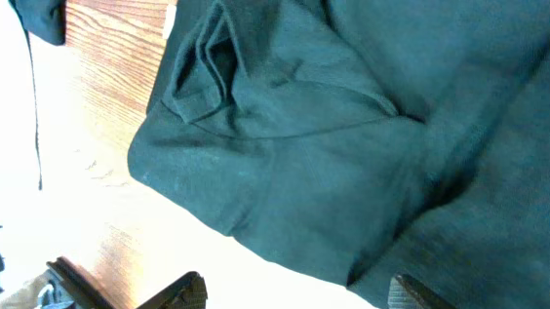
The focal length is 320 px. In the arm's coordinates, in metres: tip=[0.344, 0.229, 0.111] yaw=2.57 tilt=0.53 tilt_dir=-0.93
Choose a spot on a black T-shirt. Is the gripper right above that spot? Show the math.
Black T-shirt: pixel (378, 127)
Going straight down, the gripper lands at: (373, 208)
Error right in the image ≈ -0.002 m
Error up in the image ≈ 0.042 m
Image right, in the arm's axes = (cos(yaw), sin(yaw)) = (cos(2.57), sin(2.57)) = (-0.841, 0.541)
Image up, in the arm's axes = (-sin(yaw), cos(yaw)) = (-0.541, -0.841)
Move = error right × image right + error up × image up = -0.002 × (-0.841, 0.541) + 0.042 × (-0.541, -0.841) = (-0.021, -0.036) m
New position = tip + move = (0.344, 0.229) + (-0.021, -0.036) = (0.323, 0.193) m
Distance to move = √((-0.021)² + (-0.036)²) = 0.042 m
Lined up (within 0.02 m)? 0.042 ≥ 0.02, so no
